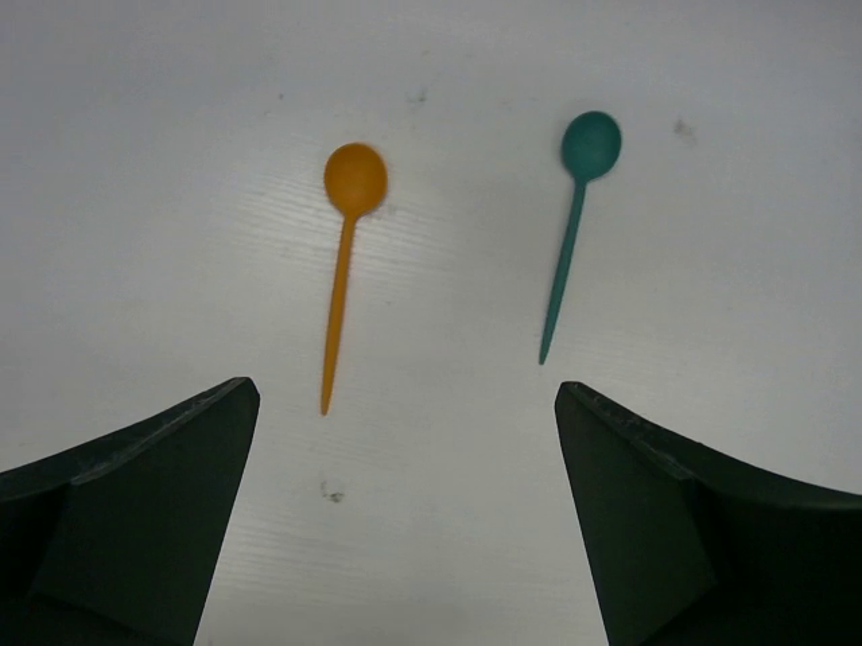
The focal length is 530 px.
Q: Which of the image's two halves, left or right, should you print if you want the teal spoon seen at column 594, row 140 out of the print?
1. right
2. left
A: 2. left
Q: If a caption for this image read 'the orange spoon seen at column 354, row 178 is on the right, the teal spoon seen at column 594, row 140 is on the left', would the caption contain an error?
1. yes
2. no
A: 1. yes
